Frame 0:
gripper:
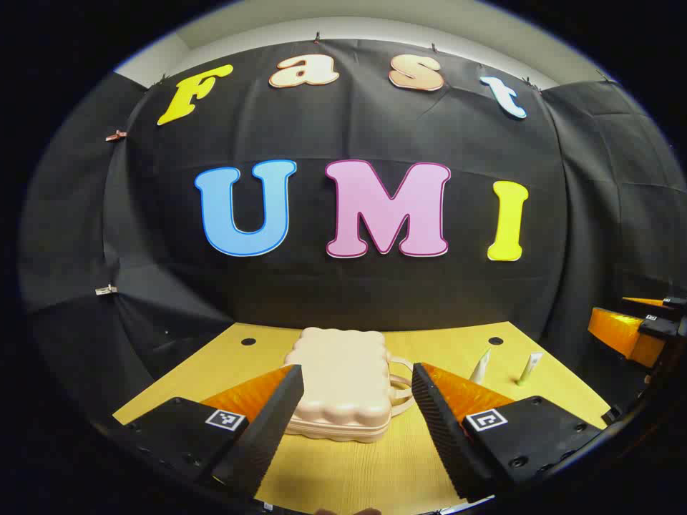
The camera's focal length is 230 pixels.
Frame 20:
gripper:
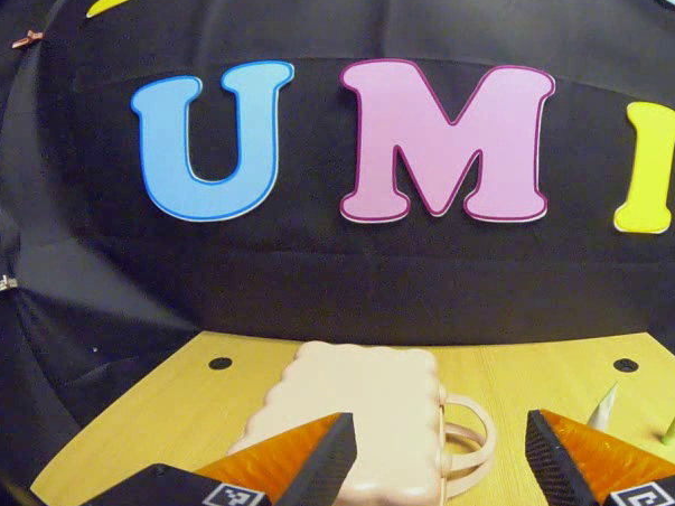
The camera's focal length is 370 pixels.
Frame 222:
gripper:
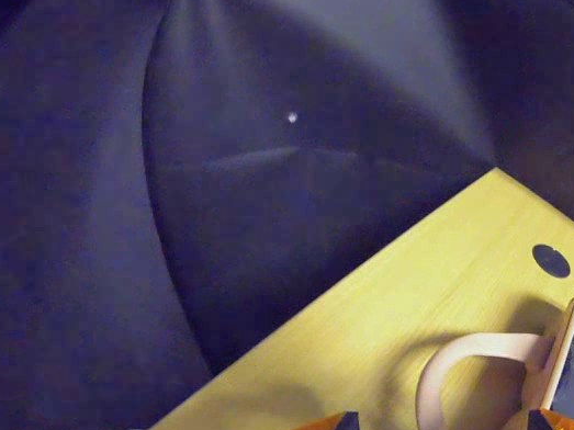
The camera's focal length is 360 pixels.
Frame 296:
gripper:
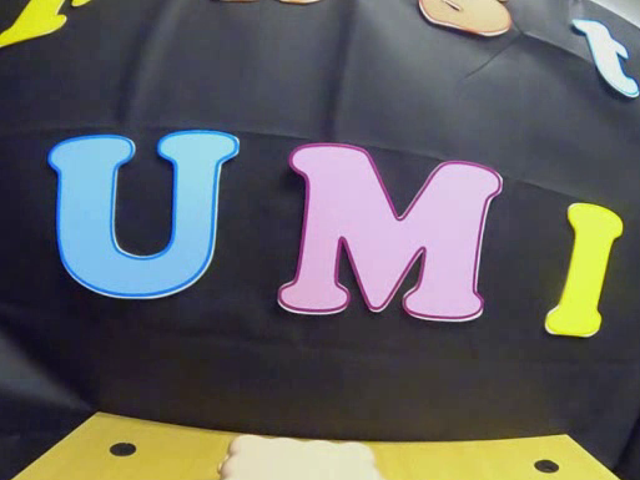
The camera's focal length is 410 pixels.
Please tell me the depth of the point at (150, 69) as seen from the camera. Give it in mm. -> Close to 580 millimetres.
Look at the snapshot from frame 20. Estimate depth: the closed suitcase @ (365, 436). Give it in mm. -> 322 millimetres or so.
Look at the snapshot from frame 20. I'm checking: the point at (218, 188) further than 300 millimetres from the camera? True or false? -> True
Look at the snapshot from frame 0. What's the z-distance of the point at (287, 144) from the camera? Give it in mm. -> It's 569 millimetres away.
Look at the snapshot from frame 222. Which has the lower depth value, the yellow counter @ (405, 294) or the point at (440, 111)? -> The yellow counter @ (405, 294), by the look of it.
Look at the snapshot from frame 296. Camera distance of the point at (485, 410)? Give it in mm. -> Roughly 662 millimetres from the viewpoint.
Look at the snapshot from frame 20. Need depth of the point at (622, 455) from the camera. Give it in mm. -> 69 millimetres from the camera.
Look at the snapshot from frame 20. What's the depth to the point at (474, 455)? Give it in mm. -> Close to 314 millimetres.
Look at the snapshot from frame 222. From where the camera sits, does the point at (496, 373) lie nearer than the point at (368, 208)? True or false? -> True
